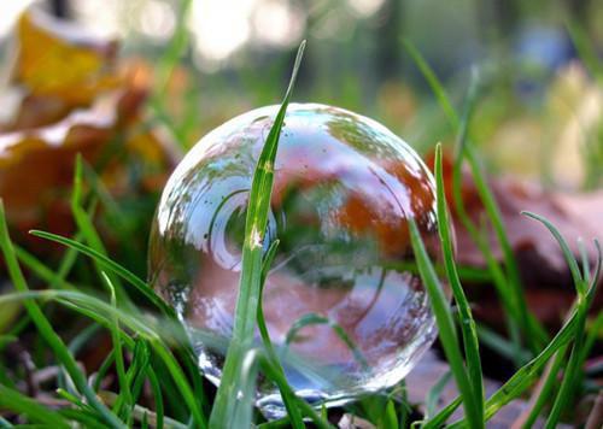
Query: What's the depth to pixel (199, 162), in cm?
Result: 23.0 cm
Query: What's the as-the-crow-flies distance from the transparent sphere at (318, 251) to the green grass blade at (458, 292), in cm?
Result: 3.5 cm
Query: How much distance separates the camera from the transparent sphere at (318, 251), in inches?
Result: 9.0 in
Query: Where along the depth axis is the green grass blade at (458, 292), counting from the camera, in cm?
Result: 20.3 cm
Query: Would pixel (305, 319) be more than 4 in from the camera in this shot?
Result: Yep
